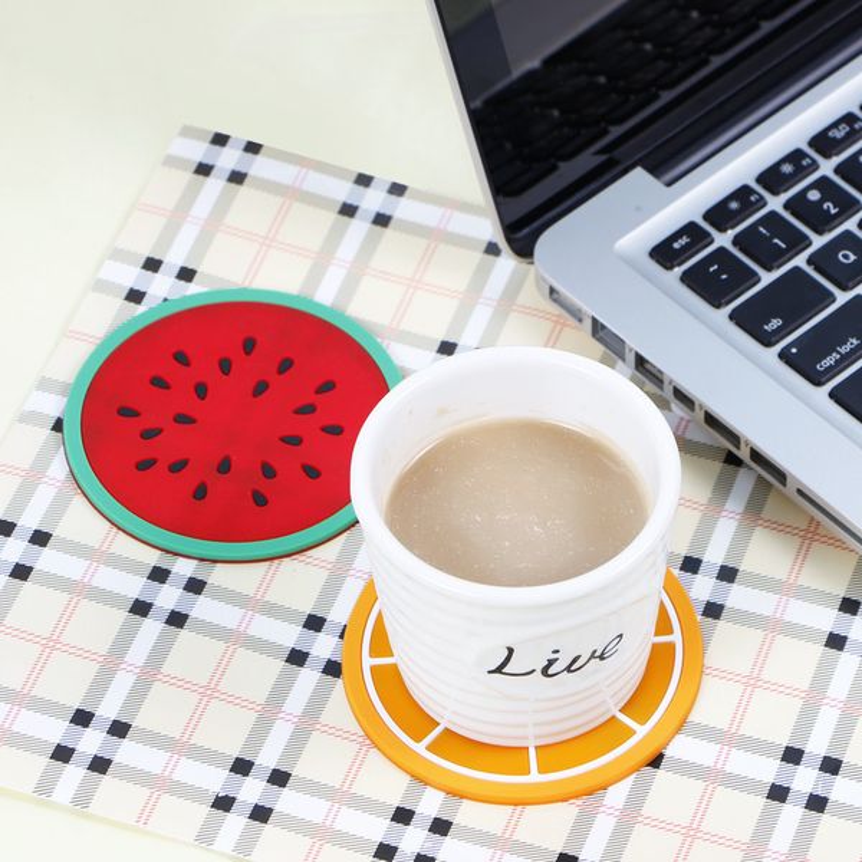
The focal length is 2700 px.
| required jaw opening for the watermelon slice coaster @ (224,423) | 4 in |
| depth to the orange lemon slice coaster @ (525,762) | 29 in |
| the white ceramic mug @ (517,627) aperture needed | 3 in |
| true length of the keyboard key @ (782,306) | 1 in |
| the coffee in mug @ (517,502) overall length | 3 in |
| required jaw opening for the orange lemon slice coaster @ (525,762) | 4 in |
| farther of the white ceramic mug @ (517,627) and the watermelon slice coaster @ (224,423) | the watermelon slice coaster |
